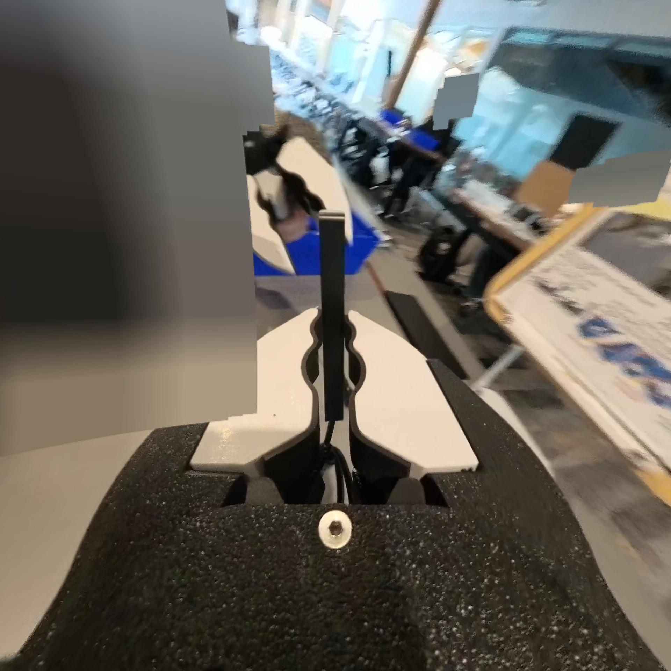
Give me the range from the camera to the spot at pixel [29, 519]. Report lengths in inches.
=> The camera is 8.2 inches from the spot at pixel [29, 519].
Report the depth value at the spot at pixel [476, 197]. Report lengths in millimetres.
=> Its depth is about 2050 millimetres.
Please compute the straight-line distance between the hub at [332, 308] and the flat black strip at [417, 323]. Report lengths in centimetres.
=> Just about 53.2 centimetres.
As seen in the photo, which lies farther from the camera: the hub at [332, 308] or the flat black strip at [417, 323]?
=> That would be the flat black strip.
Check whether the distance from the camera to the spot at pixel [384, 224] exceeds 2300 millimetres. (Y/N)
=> Y
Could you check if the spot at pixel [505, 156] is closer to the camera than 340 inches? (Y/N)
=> Y
